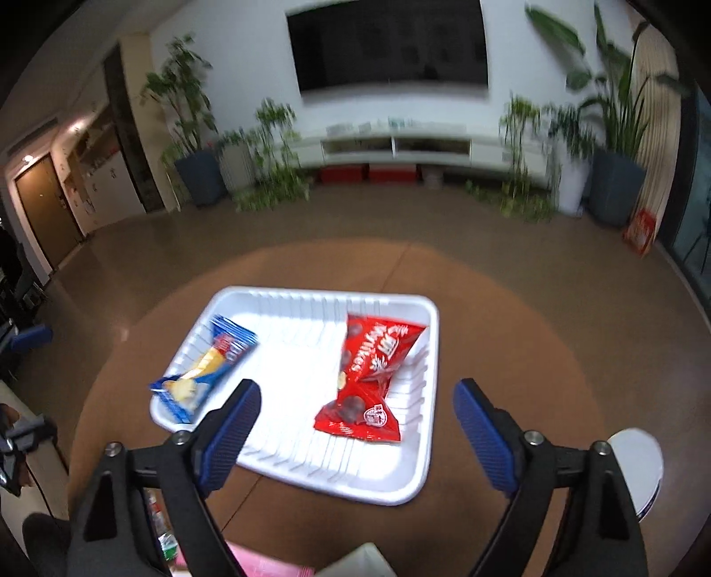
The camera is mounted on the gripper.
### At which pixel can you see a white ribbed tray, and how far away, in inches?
(310, 299), 11in

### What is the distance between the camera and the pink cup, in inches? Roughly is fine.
not in this picture

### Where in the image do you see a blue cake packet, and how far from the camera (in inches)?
(208, 368), 9in

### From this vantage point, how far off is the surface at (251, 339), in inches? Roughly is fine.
11in

